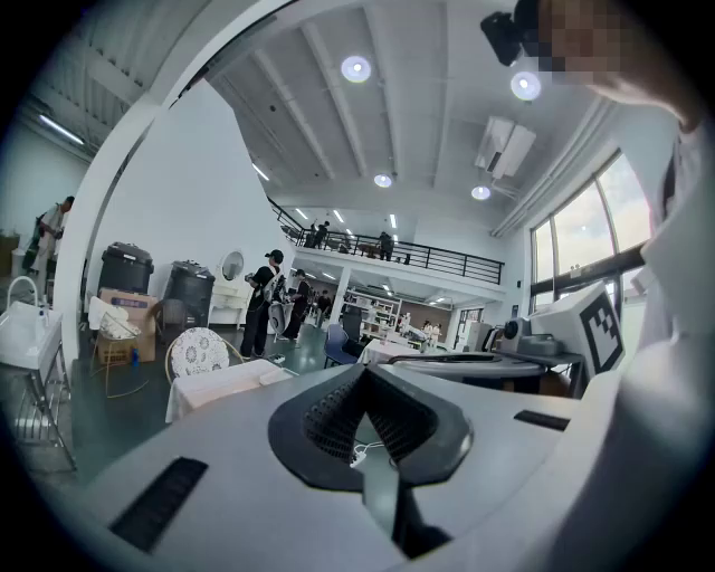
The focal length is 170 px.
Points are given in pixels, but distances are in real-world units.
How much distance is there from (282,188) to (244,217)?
4.894 metres

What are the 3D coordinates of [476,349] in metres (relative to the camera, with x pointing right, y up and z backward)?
(3.545, -1.991, -4.350)

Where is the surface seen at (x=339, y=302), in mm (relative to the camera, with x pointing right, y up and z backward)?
(-654, -574, -5221)

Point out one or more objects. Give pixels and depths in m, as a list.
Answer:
- cloth-covered table (218, 387): 0.560 m

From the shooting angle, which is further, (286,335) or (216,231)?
(286,335)

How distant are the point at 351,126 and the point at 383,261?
4054mm

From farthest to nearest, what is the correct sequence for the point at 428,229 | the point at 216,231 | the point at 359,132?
1. the point at 428,229
2. the point at 359,132
3. the point at 216,231

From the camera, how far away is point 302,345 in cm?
330.5

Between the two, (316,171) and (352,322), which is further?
(316,171)

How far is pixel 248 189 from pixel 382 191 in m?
4.334

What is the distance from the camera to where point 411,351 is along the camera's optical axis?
2093 millimetres

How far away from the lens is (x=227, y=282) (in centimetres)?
254.1

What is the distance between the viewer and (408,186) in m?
5.181

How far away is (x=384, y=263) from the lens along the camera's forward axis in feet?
16.717

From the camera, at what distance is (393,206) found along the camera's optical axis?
17.572 ft

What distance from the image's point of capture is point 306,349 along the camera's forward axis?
3.191 metres

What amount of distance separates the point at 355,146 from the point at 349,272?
391.7 centimetres

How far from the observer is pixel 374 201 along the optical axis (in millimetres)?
5496
